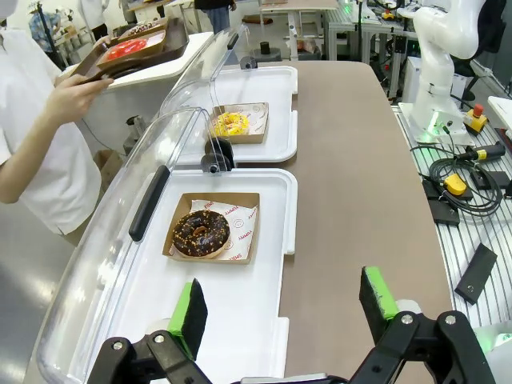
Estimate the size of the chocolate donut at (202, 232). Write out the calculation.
Real size ≈ 9.0 cm
Opposite edges: (173, 234), (229, 234)
Size in the image = 229 − 173 = 56 px
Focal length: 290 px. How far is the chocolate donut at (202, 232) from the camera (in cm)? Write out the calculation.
Distance from the camera = focal length × real size / size in the image = 290 × 9.0 / 56 = 46.6 cm
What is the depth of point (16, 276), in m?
1.46
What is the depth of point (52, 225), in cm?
62.7
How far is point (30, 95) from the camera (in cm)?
45.5
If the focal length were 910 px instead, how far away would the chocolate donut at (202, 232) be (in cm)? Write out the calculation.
Distance from the camera = focal length × real size / size in the image = 910 × 9.0 / 56 = 146.2 cm
